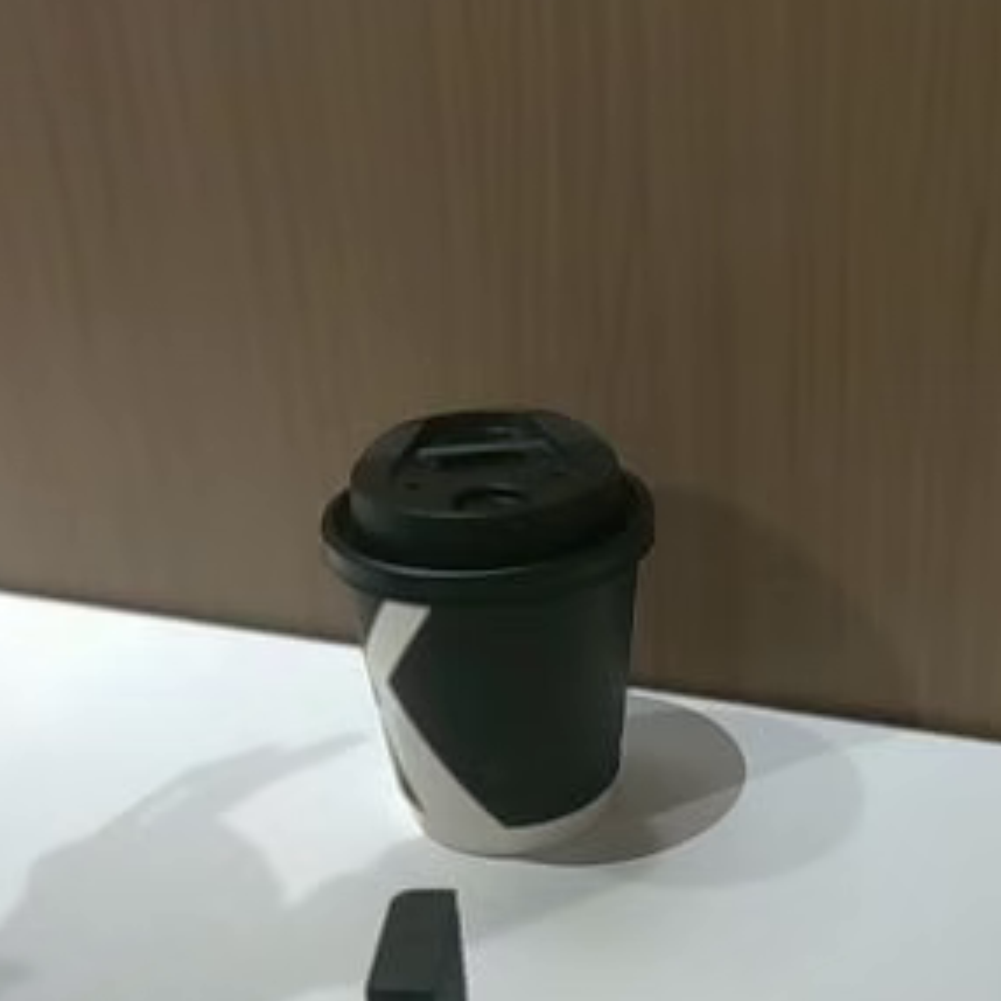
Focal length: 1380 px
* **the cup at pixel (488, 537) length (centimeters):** 12.4
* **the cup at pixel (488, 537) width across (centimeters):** 7.1
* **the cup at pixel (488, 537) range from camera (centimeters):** 33.8
